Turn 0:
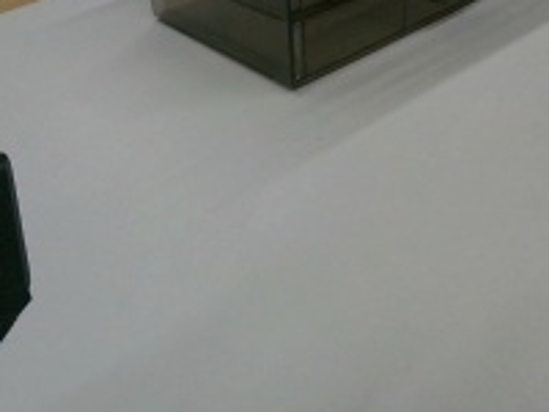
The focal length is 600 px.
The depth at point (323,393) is 16.6 cm.
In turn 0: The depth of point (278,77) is 29.6 cm.
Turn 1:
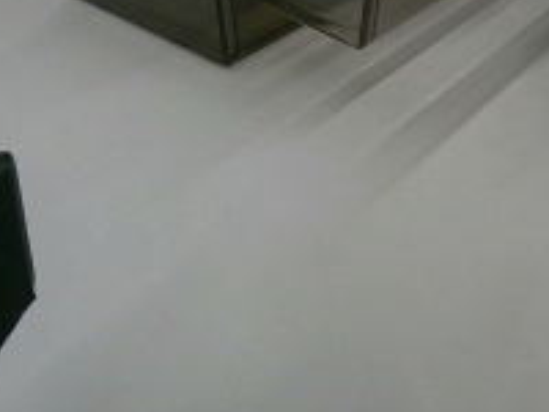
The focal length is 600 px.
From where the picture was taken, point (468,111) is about 22.9 cm away.
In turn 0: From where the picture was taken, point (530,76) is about 28.7 cm away.
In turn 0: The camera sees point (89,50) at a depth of 34.8 cm.
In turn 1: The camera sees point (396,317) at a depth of 16.3 cm.
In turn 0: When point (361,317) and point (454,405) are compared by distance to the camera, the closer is point (454,405).
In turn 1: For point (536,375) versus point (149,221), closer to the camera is point (536,375).
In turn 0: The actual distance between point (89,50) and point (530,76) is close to 24.2 cm.
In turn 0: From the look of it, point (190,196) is 23.7 cm from the camera.
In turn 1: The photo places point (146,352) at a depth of 16.0 cm.
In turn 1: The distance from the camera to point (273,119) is 23.4 cm.
